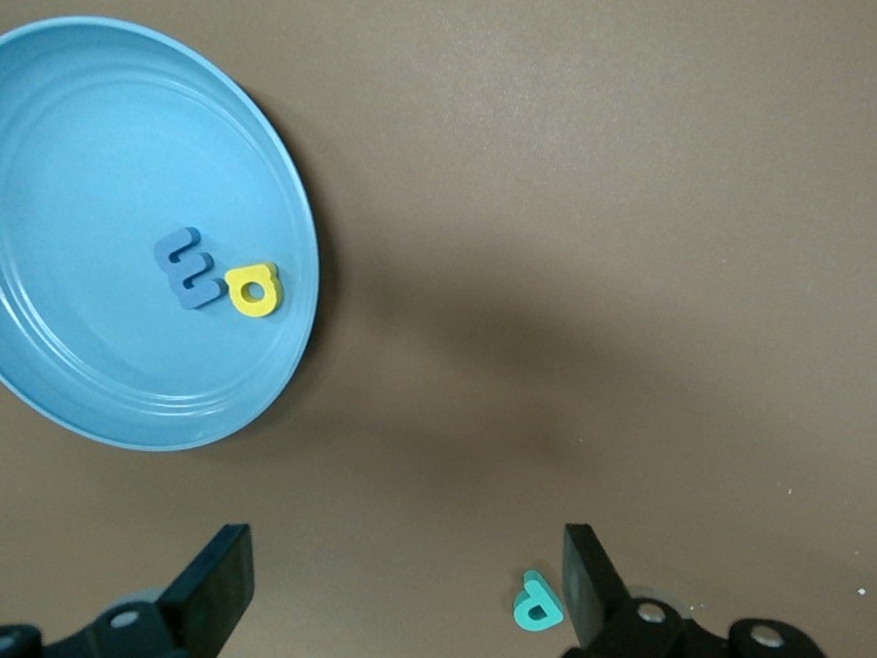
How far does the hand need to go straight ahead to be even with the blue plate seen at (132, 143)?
Roughly 10.0 cm ahead of the tips.
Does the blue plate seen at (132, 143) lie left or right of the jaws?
From what I can see, left.
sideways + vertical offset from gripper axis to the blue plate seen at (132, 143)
You'd move 13.8 cm to the left and 14.6 cm up.
